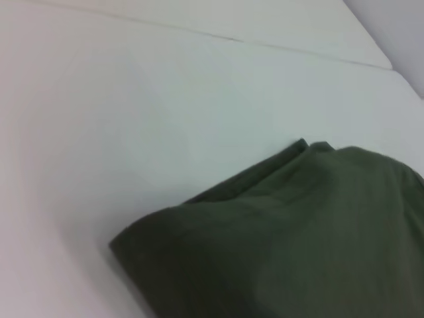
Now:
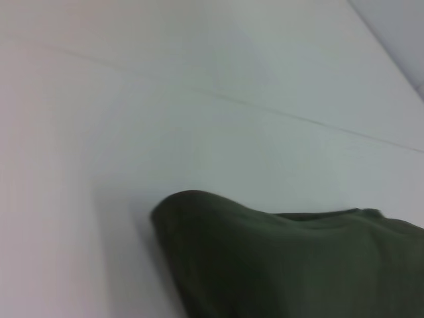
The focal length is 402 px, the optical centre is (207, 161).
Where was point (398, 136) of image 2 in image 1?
[327, 50]
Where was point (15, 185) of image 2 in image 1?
out of view
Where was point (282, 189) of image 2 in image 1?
[196, 118]
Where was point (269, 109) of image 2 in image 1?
[181, 28]
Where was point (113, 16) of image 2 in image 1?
out of view
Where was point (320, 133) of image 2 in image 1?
[242, 52]
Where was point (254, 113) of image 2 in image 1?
[163, 34]
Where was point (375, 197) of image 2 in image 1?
[300, 116]
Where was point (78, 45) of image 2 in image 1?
out of view
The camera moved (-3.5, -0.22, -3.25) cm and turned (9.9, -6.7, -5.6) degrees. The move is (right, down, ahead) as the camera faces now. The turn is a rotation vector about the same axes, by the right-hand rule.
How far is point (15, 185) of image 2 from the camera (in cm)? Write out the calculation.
Same point in image 1: out of view, so can't triangulate
Estimated depth ≈ 21.1 cm
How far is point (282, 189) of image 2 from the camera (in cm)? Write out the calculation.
Same point in image 1: (196, 118)
Lens distortion: small
With the camera's turn undone = (196, 118) rotated by (-9.9, 6.7, 5.6) degrees = (244, 189)
Disparity in x = 244 - 282 = -38 px
Pixels from centre = 244 - 207 = 37 px
Depth = (focal length * move right - pixels from centre * move ahead) / disparity = (402 * (-3.5) - 37 * (-3.25)) / (-38) = (-1407 - (-120.25)) / (-38) = -1286.75 / (-38) = 33.9 cm
